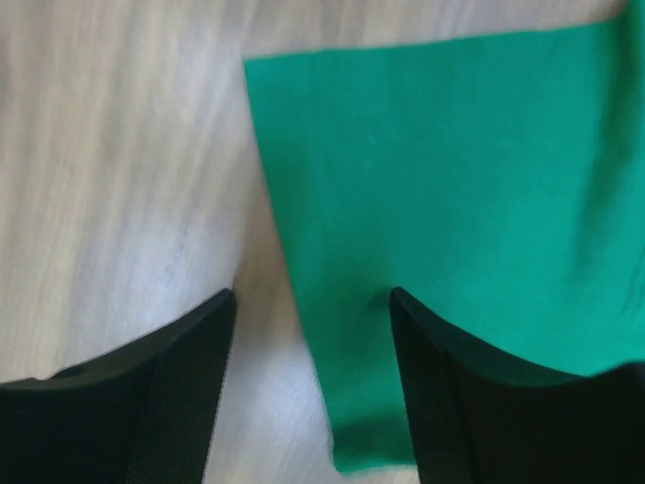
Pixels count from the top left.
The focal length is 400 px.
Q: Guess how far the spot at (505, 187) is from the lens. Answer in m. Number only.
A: 0.146
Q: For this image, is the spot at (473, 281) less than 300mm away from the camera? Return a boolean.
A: True
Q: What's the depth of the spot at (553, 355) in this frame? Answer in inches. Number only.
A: 6.3
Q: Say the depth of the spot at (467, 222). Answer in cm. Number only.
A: 14.8
